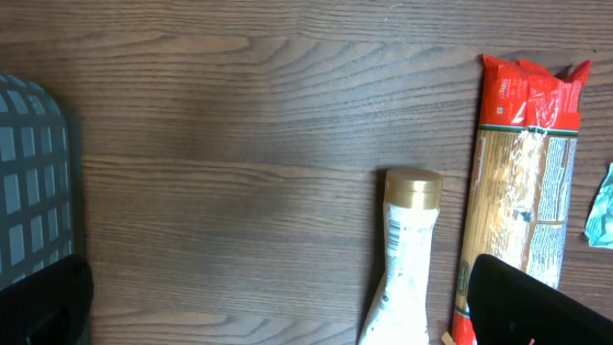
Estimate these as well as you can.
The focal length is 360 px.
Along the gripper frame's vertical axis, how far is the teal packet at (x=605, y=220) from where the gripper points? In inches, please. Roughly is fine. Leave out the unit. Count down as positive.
6
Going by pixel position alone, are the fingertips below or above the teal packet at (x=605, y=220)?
below
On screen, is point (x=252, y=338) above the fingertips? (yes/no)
no
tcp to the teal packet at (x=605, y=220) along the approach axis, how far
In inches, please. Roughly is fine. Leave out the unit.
8
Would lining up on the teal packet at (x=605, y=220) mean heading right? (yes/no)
yes
